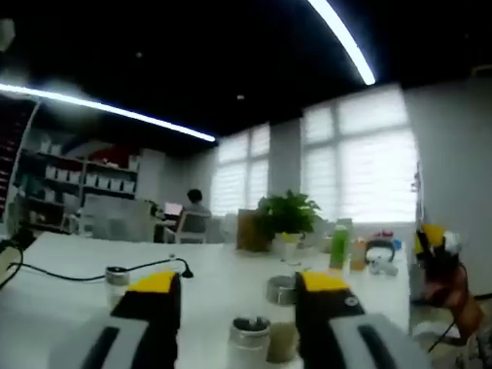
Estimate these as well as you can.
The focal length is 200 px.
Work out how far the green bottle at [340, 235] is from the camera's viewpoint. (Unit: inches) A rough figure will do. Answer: 31 inches
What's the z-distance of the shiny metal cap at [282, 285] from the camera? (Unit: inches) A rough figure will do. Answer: 9 inches
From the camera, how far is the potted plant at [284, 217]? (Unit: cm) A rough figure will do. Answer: 108 centimeters
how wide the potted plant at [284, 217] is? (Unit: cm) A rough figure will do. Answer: 32 centimeters
